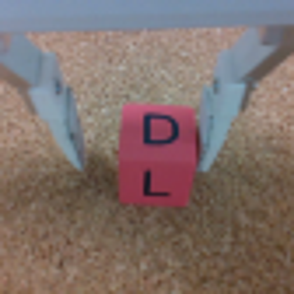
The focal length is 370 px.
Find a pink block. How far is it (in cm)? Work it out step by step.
Location: (159, 145)
Edges: (159, 106), (159, 204)
Span in pixels = 204 - 106 = 98 px
Real span ≈ 4.6 cm
Depth = focal length · real span / span in pixels = 370 · 4.6 / 98 = 17.4 cm
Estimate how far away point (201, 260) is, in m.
0.16
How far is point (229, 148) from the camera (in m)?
0.20
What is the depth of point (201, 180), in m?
0.19
